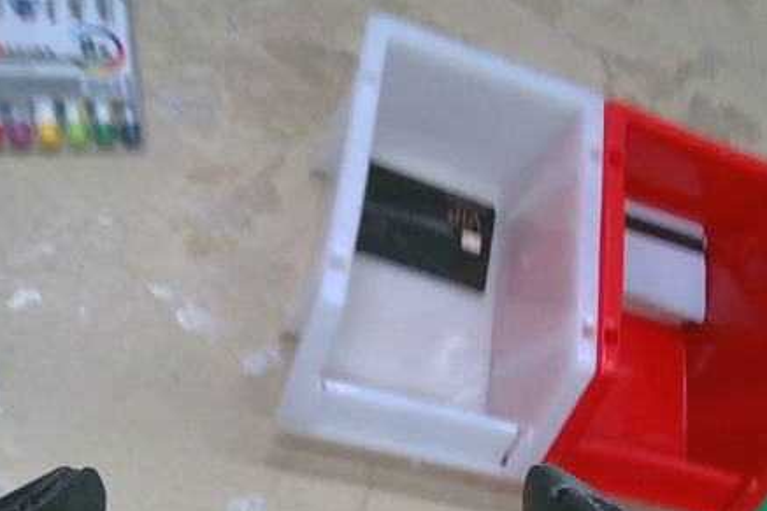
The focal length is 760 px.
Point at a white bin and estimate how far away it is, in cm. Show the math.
Position in the image: (443, 371)
Endpoints: (415, 458), (500, 59)
Size in the image = sqrt((500 - 415)**2 + (458 - 59)**2) = 408 px
Physical size ~ 18.4 cm
Depth = focal length * physical size / size in the image = 760 * 18.4 / 408 = 34.3 cm
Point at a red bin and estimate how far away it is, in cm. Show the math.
Position in the image: (695, 420)
Endpoints: (673, 509), (734, 150)
Size in the image = sqrt((734 - 673)**2 + (509 - 150)**2) = 364 px
Physical size ~ 18.1 cm
Depth = focal length * physical size / size in the image = 760 * 18.1 / 364 = 37.8 cm
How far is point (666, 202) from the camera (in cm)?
41.5
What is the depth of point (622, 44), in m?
0.488
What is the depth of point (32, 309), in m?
0.325
